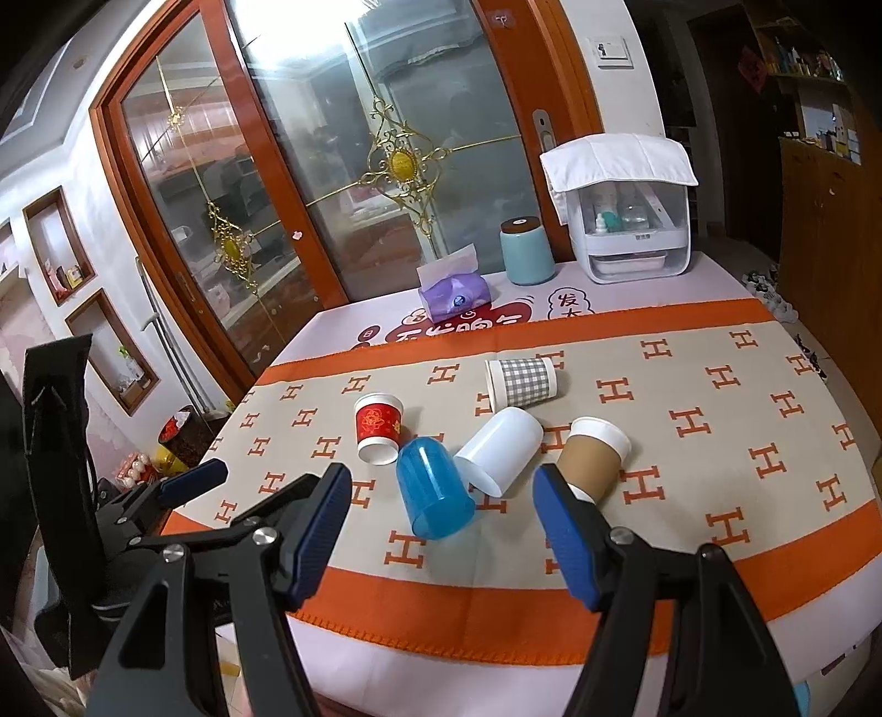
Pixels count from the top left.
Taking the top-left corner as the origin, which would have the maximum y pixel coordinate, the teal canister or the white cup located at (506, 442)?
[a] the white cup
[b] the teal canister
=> [a] the white cup
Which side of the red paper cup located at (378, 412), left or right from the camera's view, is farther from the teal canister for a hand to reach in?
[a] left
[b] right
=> [a] left
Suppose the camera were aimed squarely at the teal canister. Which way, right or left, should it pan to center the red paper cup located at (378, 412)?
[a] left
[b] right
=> [a] left
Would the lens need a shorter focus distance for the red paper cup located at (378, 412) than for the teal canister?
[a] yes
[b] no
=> [a] yes
